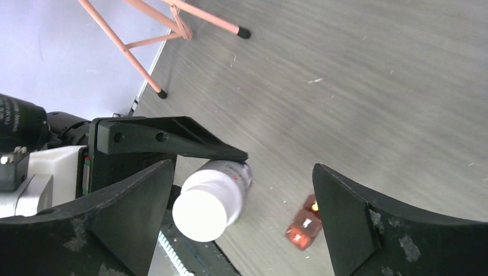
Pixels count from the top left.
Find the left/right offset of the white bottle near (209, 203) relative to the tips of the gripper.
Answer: left 0.022 m
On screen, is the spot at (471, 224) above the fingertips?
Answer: no
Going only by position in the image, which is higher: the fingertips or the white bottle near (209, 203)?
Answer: the fingertips
